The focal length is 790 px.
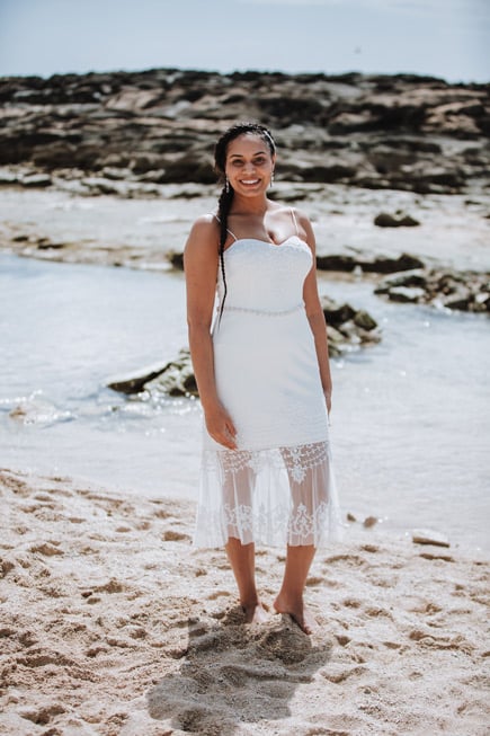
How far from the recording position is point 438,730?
2.35m

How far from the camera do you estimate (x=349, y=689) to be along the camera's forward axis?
259cm

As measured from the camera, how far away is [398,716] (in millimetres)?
2420

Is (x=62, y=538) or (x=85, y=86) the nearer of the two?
(x=62, y=538)

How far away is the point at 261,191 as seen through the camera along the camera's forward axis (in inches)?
114

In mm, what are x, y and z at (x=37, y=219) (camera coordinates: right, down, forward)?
(-4274, -3066, 16359)

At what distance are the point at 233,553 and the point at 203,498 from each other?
251 millimetres

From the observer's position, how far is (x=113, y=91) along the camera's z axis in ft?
111

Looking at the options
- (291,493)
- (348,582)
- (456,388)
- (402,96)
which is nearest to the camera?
(291,493)

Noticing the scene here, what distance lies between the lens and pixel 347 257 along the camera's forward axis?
12.1 meters

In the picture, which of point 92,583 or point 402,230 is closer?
point 92,583

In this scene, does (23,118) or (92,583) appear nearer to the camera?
(92,583)

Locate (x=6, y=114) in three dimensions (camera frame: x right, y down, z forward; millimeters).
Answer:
(-9406, -9983, 31250)

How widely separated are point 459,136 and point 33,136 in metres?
14.0

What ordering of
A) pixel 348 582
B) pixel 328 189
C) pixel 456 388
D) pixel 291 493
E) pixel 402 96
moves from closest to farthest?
pixel 291 493 < pixel 348 582 < pixel 456 388 < pixel 328 189 < pixel 402 96

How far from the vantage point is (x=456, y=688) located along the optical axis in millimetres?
2586

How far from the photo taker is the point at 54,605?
3.05 m

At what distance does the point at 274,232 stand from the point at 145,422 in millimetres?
3291

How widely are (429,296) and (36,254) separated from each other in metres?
6.66

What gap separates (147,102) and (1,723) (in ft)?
104

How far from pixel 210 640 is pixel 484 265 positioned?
9.79 m

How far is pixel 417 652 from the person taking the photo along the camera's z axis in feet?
9.43

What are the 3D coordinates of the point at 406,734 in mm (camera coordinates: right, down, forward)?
(472, 1073, 2326)
